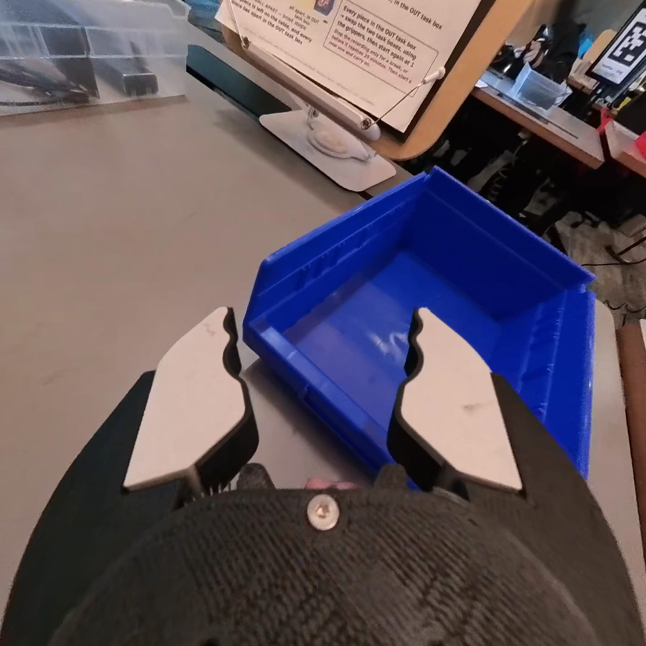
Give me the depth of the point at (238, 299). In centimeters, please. Somewhere near 26.2 cm.
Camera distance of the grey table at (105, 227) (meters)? Its depth is about 0.261 m.
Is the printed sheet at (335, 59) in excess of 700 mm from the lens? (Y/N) N
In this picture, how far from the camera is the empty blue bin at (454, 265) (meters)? Approximately 0.361 m.
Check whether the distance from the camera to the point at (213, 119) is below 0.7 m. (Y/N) Y
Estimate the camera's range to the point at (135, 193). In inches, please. I'd say 11.6 in.
